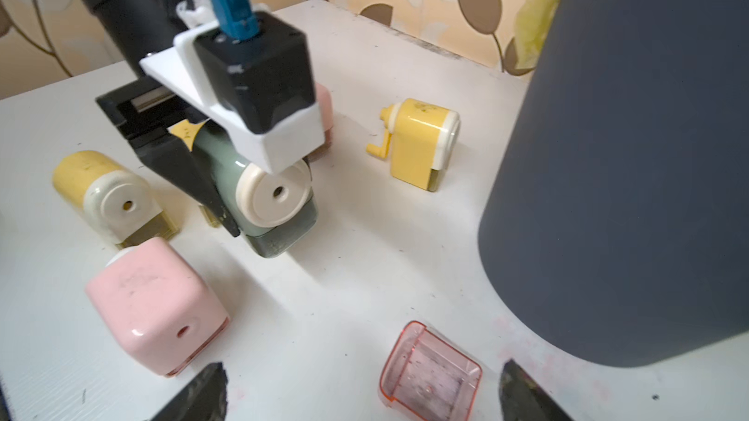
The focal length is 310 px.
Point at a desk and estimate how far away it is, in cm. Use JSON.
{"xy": [344, 281], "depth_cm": 29.5}
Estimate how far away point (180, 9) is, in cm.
13.9
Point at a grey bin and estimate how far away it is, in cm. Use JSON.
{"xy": [633, 151], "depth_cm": 14.4}
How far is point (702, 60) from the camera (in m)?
0.114
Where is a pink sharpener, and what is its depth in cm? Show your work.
Location: (152, 306)
Opposite edges: (111, 261), (199, 351)
Apparent size = √((199 − 111)² + (351 − 261)²) = 126 px
Physical size ≈ 8.3 cm
Distance = focal length × physical size ÷ apparent size = 310 × 8.3 ÷ 126 = 20.4 cm
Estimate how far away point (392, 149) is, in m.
0.352
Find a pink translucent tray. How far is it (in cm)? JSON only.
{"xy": [432, 380], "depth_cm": 24.5}
